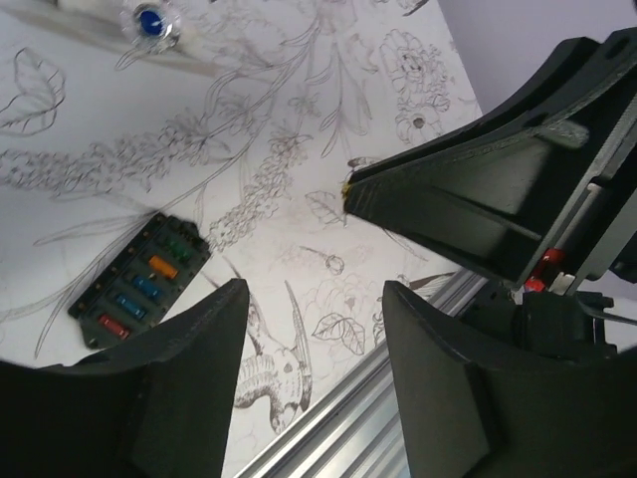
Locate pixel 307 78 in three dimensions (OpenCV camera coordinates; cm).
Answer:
(-1.3, -17.2, 41.3)

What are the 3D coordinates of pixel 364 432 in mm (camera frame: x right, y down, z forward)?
(45, 188, 379)

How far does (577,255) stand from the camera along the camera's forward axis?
0.505 feet

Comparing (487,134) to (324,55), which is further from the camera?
(324,55)

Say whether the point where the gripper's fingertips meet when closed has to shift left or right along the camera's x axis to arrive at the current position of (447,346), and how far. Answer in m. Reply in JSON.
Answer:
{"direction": "right", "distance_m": 0.034}

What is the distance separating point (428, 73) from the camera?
1.791 feet

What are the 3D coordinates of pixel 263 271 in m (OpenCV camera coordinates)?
(-0.049, 0.027, 0.346)

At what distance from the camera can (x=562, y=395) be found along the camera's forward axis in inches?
1.79

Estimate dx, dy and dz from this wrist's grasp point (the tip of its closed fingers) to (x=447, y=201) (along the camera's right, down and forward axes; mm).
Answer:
(60, -34, 15)

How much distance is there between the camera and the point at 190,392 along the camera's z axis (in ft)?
0.277

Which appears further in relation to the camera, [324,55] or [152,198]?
[324,55]

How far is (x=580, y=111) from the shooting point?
0.480 ft

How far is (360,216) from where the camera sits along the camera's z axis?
0.172 meters

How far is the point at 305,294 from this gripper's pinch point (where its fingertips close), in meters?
0.220

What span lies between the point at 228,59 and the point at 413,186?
10.79 inches

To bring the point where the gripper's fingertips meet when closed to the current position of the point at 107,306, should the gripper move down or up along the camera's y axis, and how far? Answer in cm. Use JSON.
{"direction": "down", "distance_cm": 2.4}

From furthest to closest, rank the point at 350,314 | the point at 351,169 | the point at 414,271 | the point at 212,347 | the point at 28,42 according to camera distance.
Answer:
the point at 414,271 > the point at 351,169 > the point at 350,314 > the point at 28,42 > the point at 212,347

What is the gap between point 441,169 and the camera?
0.160 m

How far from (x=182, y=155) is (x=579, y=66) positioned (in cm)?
27.2

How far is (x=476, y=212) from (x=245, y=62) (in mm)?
294

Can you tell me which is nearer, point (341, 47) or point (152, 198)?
point (152, 198)

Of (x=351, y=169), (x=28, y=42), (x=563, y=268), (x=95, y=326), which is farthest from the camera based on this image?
(x=351, y=169)

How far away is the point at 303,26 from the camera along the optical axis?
0.421 meters

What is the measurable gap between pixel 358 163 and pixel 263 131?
119 millimetres

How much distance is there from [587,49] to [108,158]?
297 mm

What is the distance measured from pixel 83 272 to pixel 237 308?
0.627 feet

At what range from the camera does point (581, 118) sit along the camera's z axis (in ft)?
0.481
